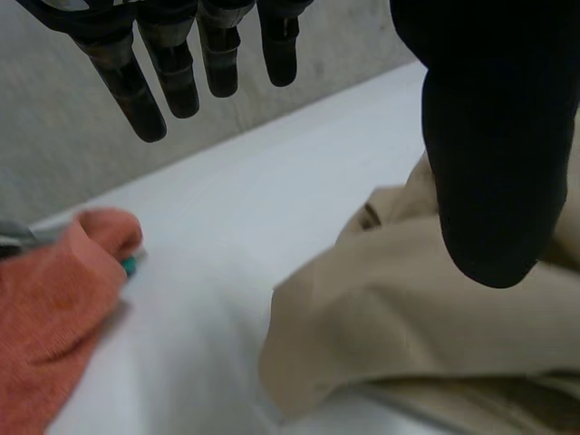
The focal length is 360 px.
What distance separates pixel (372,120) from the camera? 57.9 cm
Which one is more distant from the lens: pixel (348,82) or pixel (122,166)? pixel (348,82)
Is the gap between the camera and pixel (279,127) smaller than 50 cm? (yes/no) no
